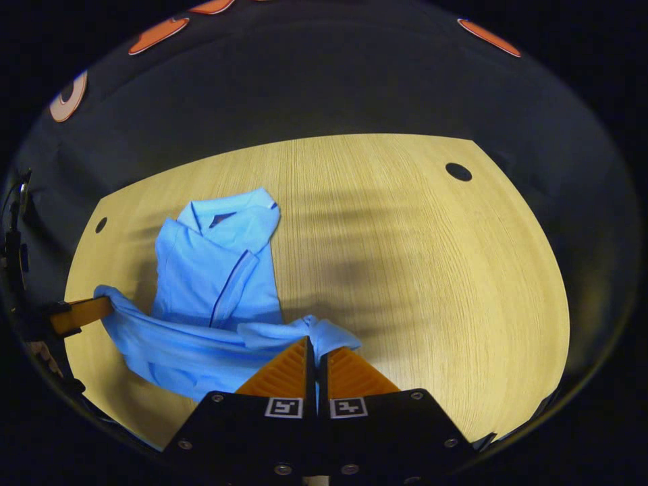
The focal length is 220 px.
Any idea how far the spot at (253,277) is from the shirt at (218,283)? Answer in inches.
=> 2.0 inches
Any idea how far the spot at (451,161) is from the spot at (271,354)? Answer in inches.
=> 19.2 inches
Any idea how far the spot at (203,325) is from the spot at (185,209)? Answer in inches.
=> 9.5 inches
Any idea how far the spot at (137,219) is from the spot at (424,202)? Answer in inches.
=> 24.8 inches
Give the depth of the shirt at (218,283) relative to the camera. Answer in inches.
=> 10.1 inches
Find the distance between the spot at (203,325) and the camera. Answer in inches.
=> 8.8 inches
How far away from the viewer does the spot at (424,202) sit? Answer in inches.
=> 12.3 inches
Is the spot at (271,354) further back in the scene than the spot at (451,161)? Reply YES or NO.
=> NO
